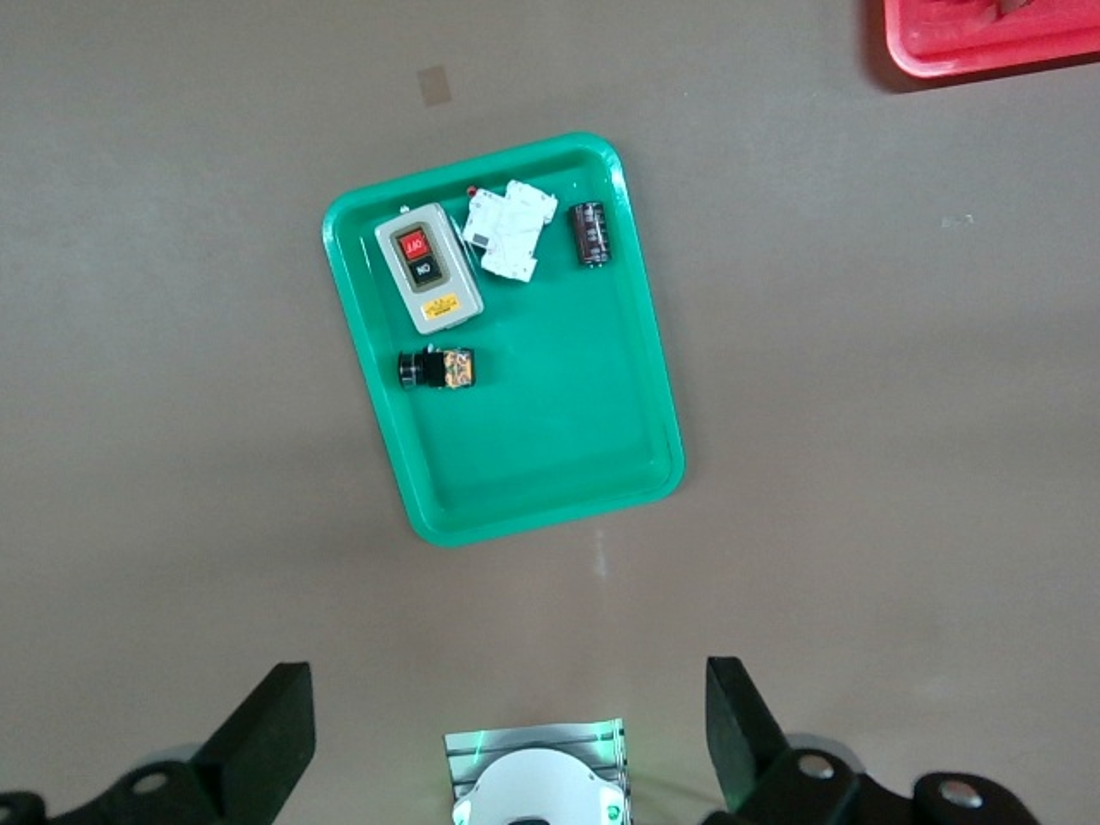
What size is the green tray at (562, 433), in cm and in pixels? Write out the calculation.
True size ≈ 33.2 cm
Edges: (462, 163), (552, 523)
Size in the image = √((552 − 462)² + (523 − 163)²) = 371 px
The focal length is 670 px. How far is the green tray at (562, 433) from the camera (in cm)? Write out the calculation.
Depth = focal length × true size ÷ size in the image = 670 × 33.2 ÷ 371 = 60.0 cm
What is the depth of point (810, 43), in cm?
55.9
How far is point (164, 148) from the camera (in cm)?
58.0
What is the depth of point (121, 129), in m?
0.577
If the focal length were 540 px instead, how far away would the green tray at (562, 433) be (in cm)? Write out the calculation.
Depth = focal length × true size ÷ size in the image = 540 × 33.2 ÷ 371 = 48.3 cm
